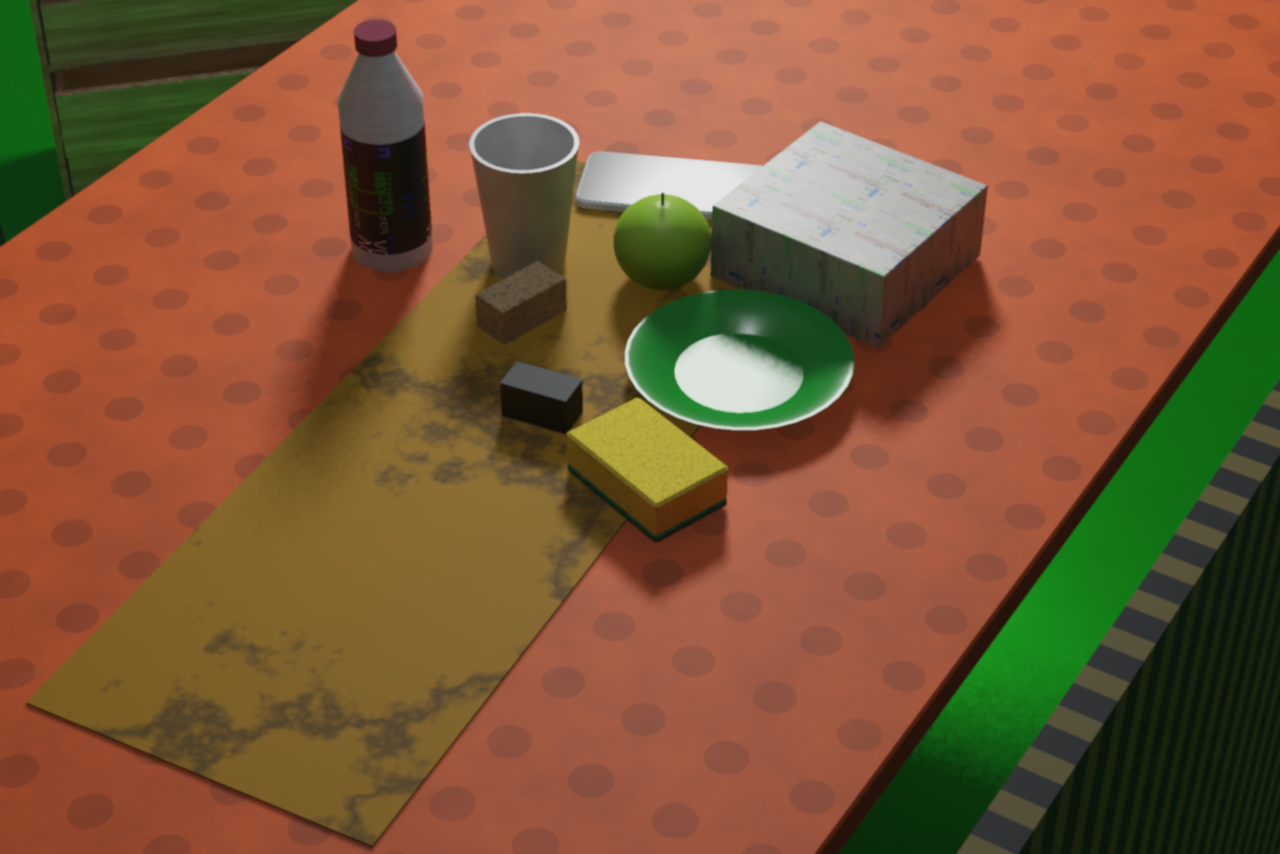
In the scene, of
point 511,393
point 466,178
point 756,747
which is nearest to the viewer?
point 756,747

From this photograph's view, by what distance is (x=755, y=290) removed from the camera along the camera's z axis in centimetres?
173.8

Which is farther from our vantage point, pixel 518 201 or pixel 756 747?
pixel 518 201

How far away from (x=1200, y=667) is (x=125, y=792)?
2.043 ft

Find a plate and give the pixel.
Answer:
(739, 359)

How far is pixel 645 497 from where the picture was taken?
59.85 inches

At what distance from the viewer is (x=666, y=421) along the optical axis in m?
1.58

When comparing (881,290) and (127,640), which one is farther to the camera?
(881,290)

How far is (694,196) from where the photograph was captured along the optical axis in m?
1.83

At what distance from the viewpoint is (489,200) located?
5.608ft

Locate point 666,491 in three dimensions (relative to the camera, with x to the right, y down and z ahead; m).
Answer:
(0.017, 0.041, 1.523)

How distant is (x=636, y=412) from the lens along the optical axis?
1585mm

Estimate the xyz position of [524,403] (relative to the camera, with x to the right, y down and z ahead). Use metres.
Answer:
(-0.079, -0.016, 1.618)

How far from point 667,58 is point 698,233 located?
34.0 cm

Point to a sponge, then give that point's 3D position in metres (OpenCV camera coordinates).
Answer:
(647, 469), at (0.005, 0.027, 1.540)

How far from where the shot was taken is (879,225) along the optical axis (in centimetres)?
170.1

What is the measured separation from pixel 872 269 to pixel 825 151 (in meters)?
0.15

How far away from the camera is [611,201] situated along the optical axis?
71.76 inches
